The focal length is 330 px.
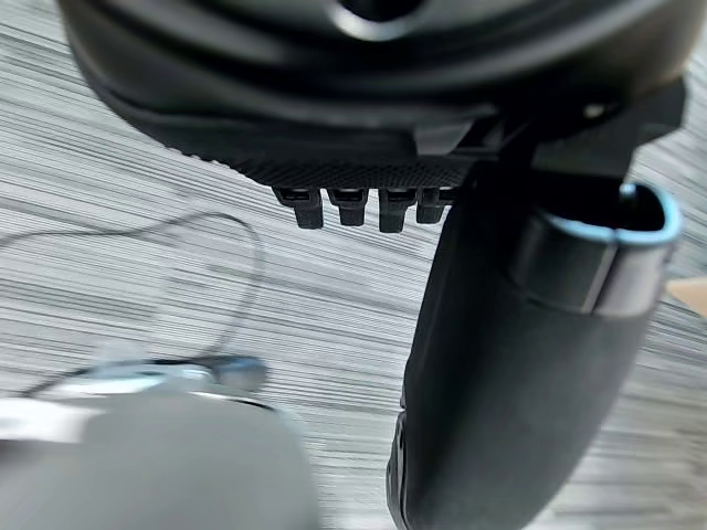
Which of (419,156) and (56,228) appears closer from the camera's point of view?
(419,156)

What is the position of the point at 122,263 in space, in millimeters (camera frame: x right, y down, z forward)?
(-398, -29, 538)

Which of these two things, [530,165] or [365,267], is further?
[365,267]

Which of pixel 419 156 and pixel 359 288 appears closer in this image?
pixel 419 156

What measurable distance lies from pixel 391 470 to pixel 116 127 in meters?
0.701

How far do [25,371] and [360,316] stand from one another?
0.526m

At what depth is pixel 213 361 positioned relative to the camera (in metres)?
0.566

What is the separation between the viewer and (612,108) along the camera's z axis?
0.143 feet

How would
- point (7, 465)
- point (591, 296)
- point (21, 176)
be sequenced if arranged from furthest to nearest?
point (21, 176) > point (7, 465) > point (591, 296)

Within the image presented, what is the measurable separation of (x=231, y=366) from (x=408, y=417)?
573 mm

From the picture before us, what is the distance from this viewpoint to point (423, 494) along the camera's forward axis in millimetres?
64

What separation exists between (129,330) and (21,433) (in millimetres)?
462

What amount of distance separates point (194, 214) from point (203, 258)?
7.9 centimetres

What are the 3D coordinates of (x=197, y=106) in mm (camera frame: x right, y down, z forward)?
(-23, -23, 44)

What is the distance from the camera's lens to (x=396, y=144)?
5.1cm

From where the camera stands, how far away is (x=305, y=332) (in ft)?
2.009

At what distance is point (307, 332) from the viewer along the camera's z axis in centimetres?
61.4

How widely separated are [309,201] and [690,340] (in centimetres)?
133.4

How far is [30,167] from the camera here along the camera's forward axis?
20.04 inches

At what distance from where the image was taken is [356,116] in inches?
1.76

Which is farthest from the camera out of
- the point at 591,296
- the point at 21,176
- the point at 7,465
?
the point at 21,176

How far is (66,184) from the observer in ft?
1.716

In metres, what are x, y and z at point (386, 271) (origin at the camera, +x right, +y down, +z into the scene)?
(0.037, -0.021, 0.675)
